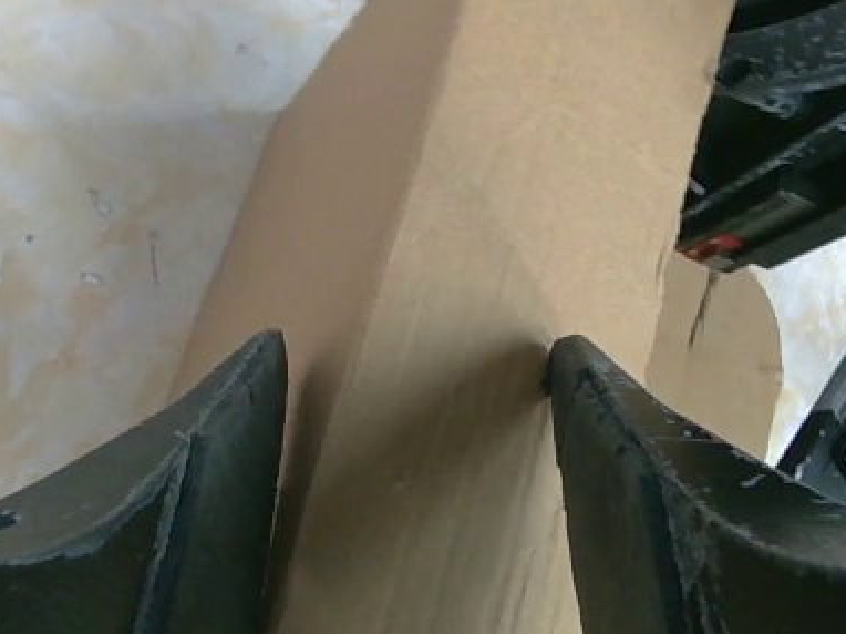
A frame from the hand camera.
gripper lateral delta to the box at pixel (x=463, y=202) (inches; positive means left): -0.2
